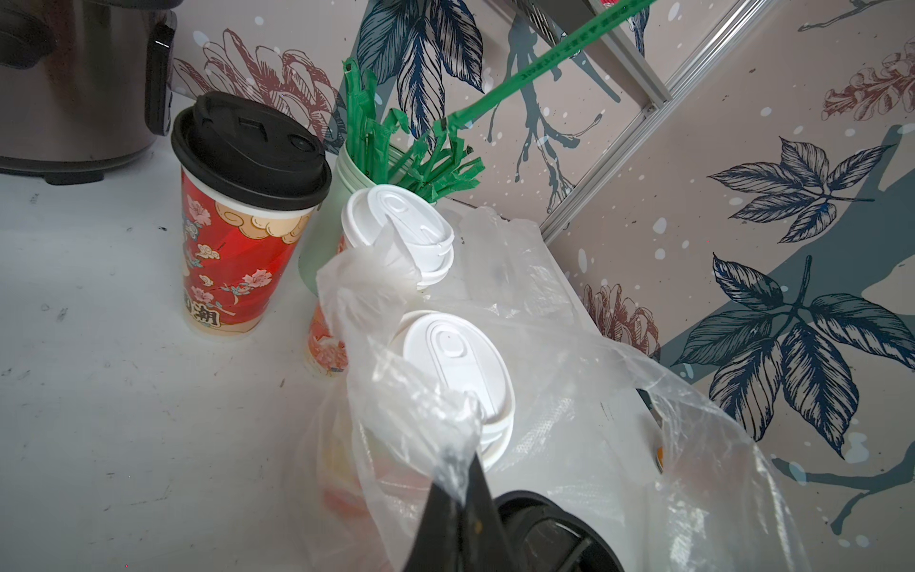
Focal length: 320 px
Question: If you covered the left half of this photo with your hand, would most of the cup still be visible?
(A) yes
(B) no
Answer: (B)

Question: If the image were cropped to keep only x < width / 2, would the cup be cut out?
(A) no
(B) yes
Answer: (A)

Question: Should someone who says the white lid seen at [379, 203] appears left of the gripper in the wrist camera view be corrected?
(A) no
(B) yes
Answer: (A)

